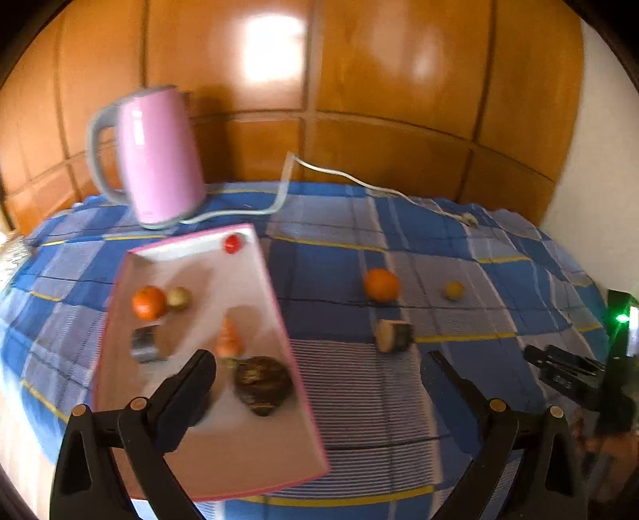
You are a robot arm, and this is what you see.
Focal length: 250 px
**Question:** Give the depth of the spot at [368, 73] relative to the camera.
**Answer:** approx. 35 centimeters

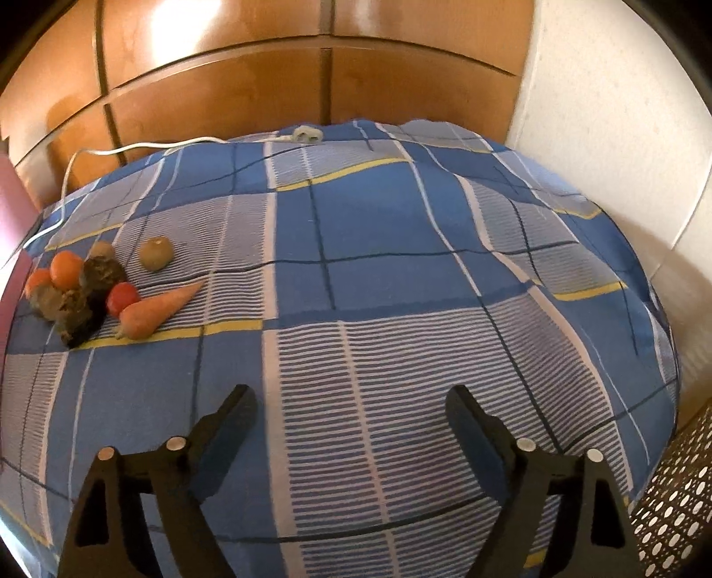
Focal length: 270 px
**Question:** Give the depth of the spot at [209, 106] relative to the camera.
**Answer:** approx. 31 centimeters

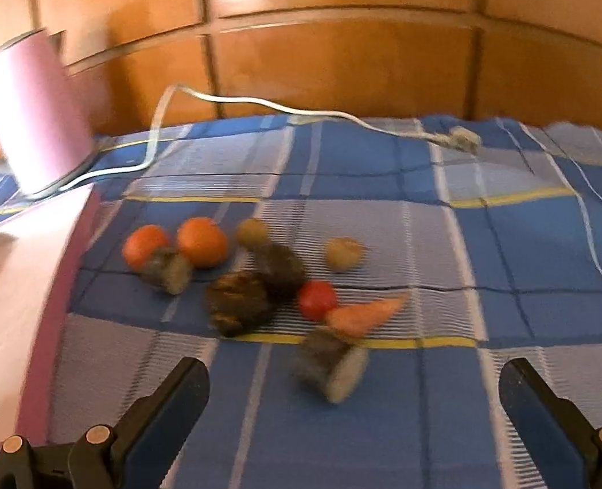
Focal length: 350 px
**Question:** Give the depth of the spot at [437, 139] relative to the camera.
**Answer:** approx. 38 centimeters

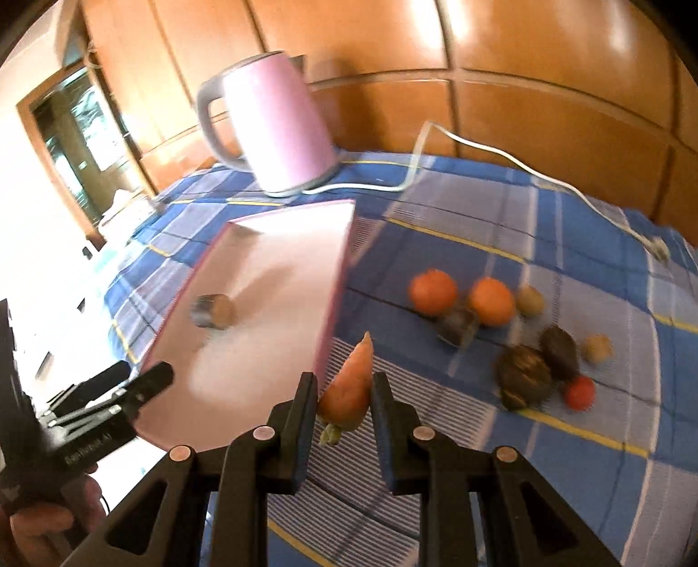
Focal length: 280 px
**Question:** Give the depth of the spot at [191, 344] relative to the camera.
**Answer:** approx. 26 centimeters

